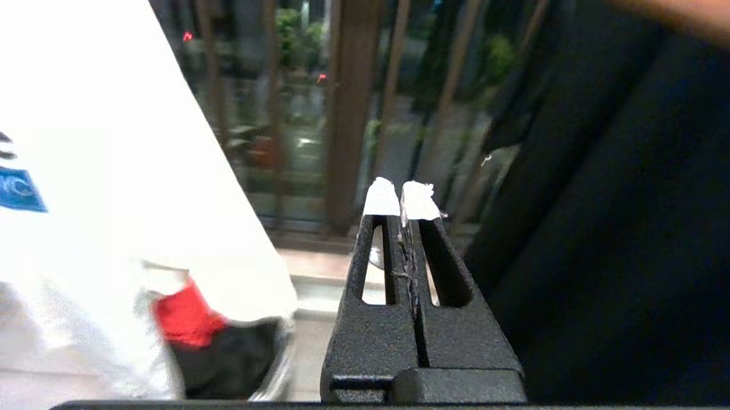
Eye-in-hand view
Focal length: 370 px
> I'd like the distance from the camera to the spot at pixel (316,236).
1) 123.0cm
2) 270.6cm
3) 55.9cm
1
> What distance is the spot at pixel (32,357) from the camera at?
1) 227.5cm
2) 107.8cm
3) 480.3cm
2
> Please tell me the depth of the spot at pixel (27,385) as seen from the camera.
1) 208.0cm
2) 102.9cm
2
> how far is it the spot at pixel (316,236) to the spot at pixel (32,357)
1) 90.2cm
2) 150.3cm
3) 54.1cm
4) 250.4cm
1
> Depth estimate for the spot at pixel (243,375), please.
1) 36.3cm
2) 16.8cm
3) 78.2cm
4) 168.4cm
3
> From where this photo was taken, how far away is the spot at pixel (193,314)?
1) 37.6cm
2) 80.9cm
2
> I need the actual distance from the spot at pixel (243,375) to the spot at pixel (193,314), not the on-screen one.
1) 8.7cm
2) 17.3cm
2
